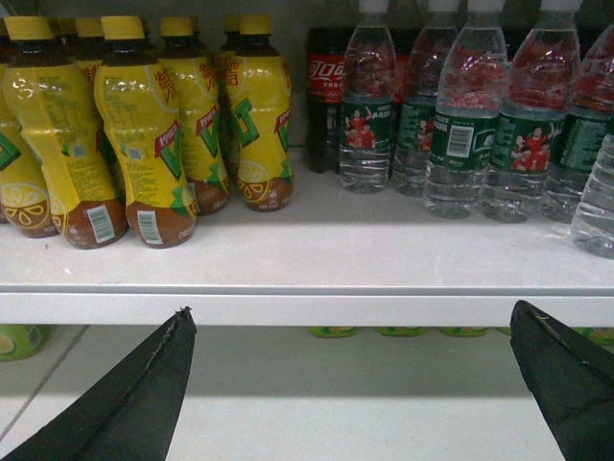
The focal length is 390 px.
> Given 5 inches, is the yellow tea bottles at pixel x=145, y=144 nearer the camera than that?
no
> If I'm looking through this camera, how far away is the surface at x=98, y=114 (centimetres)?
34.3 centimetres
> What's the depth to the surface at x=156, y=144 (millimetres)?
331 millimetres
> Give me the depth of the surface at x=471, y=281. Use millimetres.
341 millimetres
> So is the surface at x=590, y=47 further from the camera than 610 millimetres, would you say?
no
